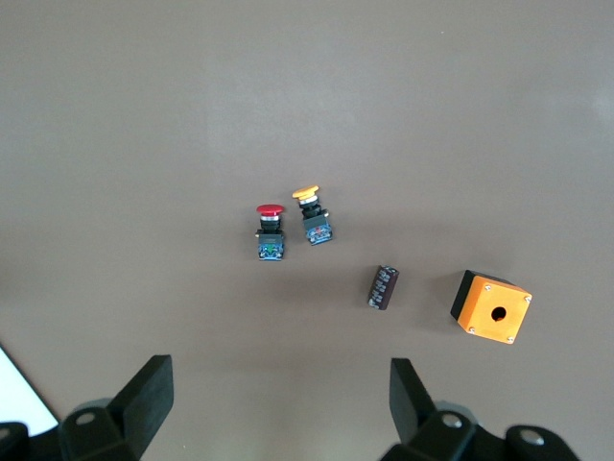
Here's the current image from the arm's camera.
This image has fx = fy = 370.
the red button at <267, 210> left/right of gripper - left
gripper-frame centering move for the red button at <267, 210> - left: 4.5 cm / up: 4.8 cm
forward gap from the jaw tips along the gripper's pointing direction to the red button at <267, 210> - 36.4 cm
